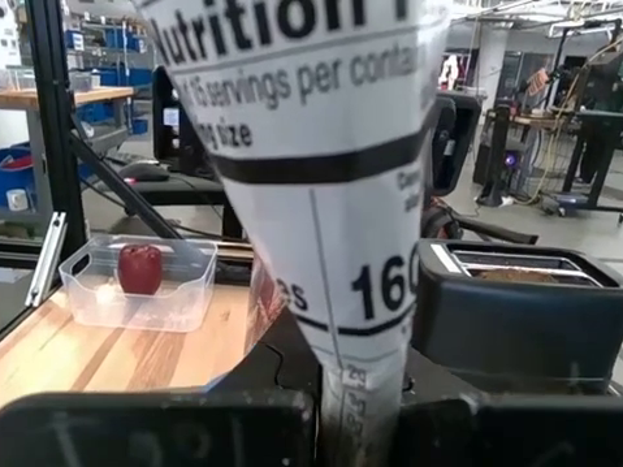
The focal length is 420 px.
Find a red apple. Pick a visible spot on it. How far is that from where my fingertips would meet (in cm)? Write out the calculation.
Where the fingertips would meet: at (322, 309), depth ≈ 10.9 cm
Red apple: at (139, 258), depth ≈ 61.8 cm
Forward = object depth - fingertip depth = 61.8 - 10.9 = 50.9 cm
Right of the fingertips ≈ -21.9 cm
Down from the fingertips ≈ 1.2 cm
Straight-line distance = √(forward² + right² + down²) = √(50.9² + (-21.9)² + 1.2²) = 55.4 cm
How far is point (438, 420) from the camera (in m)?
0.04
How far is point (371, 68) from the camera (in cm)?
4.4
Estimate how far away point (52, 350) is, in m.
0.53
